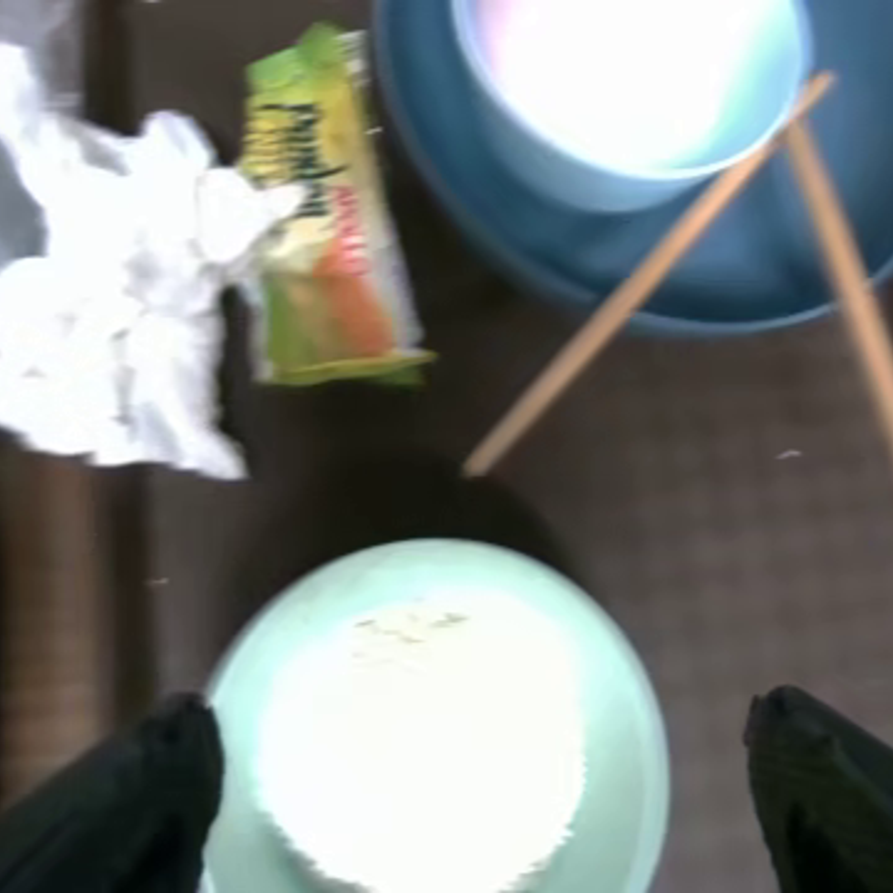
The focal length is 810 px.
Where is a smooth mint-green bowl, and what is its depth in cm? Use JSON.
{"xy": [385, 586], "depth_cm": 23.7}
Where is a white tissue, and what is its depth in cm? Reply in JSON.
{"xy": [100, 311], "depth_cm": 23.4}
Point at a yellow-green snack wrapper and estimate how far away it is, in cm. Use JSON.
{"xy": [331, 288], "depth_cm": 26.9}
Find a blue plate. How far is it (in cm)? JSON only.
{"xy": [745, 286], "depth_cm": 28.8}
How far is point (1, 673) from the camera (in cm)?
23.3
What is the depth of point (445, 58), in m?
0.262
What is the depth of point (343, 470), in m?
0.263
